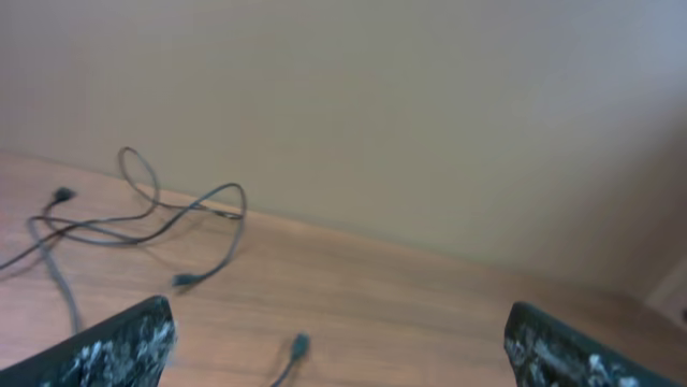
Depth estimate for the surface at <58, 270>, please.
[a] 64 cm [b] 36 cm
b

Camera-to-surface at <414, 253> range?
[a] 265 cm [b] 69 cm [c] 108 cm [d] 169 cm
b

So how far is the surface at <450, 140> from the surface at <58, 270>?
[a] 59 cm [b] 33 cm
a

Which object lies further away from the lens, the surface at <130, 254> or the surface at <602, 335>?
[a] the surface at <602, 335> [b] the surface at <130, 254>
a

Is the distance from the camera to the surface at <450, 140> greater than the distance to the surface at <137, 39>?
[a] No [b] Yes
b

